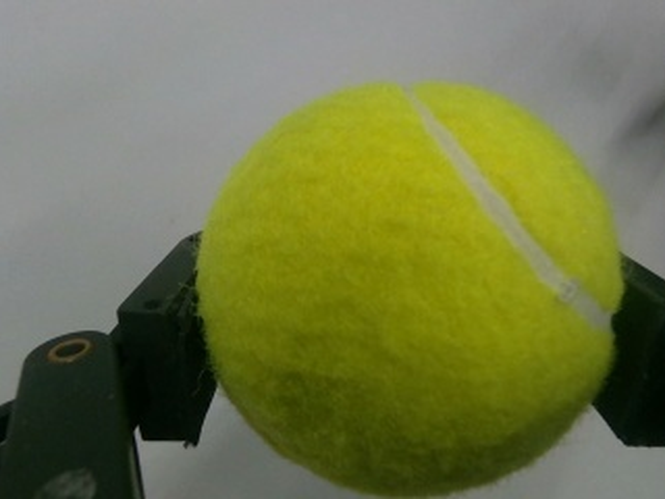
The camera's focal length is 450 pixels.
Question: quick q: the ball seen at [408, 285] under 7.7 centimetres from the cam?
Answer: yep

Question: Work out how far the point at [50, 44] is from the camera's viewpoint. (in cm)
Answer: Its depth is about 19.5 centimetres.

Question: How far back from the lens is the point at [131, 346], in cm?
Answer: 7.3 centimetres, roughly.

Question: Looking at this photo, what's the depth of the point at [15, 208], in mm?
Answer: 168 millimetres from the camera.

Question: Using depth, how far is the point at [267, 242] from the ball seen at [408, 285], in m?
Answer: Roughly 0.020 metres in a straight line.

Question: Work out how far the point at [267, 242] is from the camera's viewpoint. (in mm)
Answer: It's roughly 62 millimetres from the lens.

